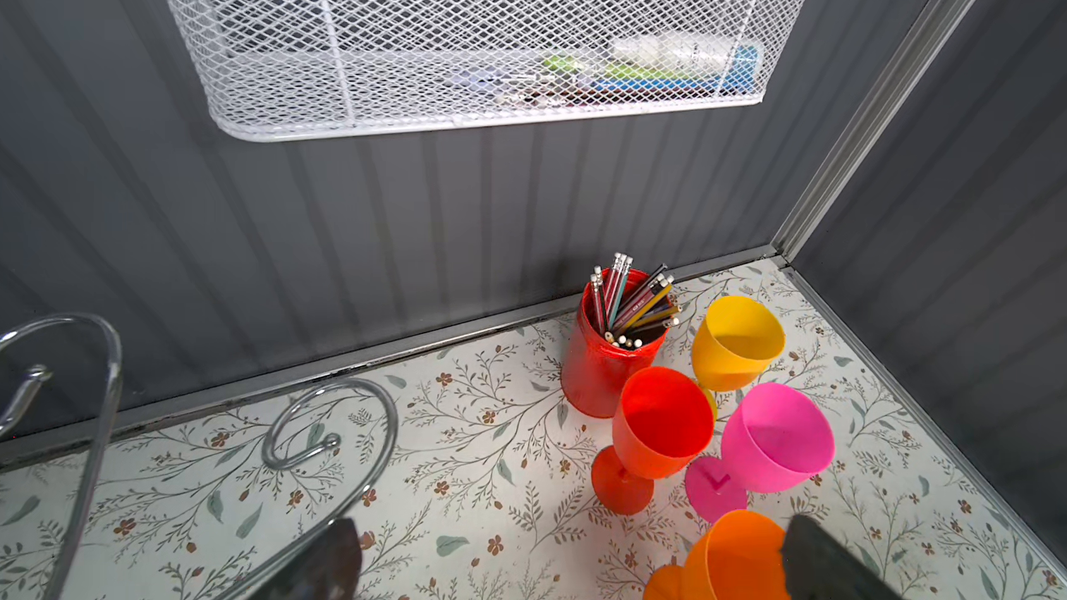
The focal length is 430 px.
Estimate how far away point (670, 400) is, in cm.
41.7
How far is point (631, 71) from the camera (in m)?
0.325
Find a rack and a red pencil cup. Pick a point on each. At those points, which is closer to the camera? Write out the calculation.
Rack: at (445, 17), depth: about 25.8 cm
Red pencil cup: at (597, 370), depth: about 46.6 cm
Depths: 25.8 < 46.6
Closer to the camera: rack
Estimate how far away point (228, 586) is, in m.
0.388
